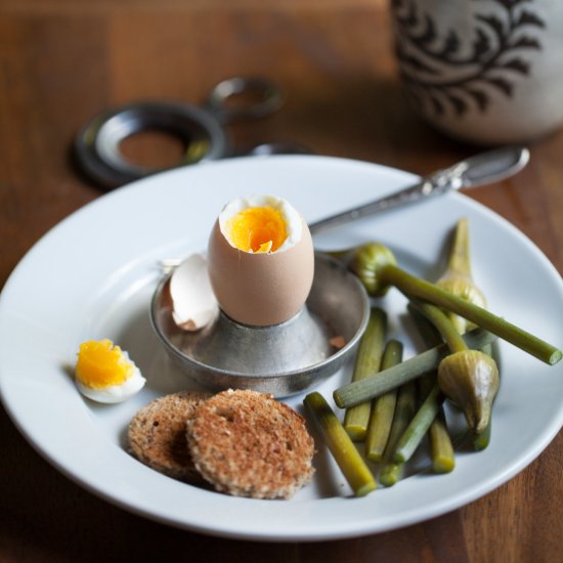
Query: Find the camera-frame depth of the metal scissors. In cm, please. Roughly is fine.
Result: about 68 centimeters
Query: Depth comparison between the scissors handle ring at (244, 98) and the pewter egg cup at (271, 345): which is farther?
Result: the scissors handle ring
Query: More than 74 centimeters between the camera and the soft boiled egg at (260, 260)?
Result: no
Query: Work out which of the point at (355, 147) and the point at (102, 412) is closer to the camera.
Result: the point at (102, 412)
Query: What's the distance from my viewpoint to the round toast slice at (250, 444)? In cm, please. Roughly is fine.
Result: about 47 centimeters
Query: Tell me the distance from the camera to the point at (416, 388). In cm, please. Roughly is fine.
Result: about 51 centimeters
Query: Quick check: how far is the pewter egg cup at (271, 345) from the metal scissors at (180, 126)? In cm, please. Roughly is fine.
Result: about 19 centimeters
